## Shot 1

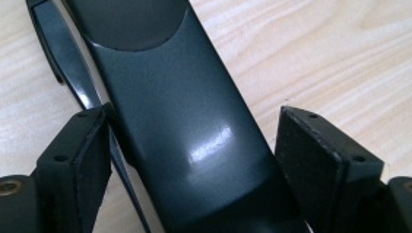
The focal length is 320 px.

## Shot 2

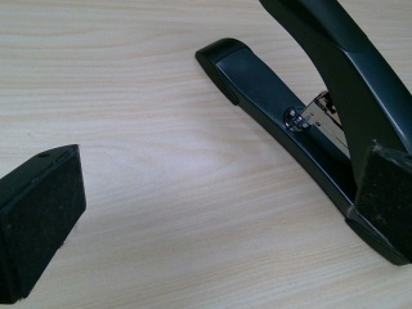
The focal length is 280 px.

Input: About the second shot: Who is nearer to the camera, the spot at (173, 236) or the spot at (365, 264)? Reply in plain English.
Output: The spot at (173, 236).
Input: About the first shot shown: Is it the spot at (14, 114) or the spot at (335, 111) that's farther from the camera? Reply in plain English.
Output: The spot at (335, 111) is the more distant one.
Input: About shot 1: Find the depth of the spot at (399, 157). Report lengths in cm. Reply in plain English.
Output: The depth is 19.1 cm.
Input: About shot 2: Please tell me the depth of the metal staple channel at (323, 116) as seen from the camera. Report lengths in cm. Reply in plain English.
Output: Estimated at 20.7 cm.
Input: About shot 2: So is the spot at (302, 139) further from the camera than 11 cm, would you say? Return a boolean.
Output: true
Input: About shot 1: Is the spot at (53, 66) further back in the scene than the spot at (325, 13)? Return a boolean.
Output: false
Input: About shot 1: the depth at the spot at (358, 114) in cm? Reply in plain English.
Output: The depth is 19.4 cm.
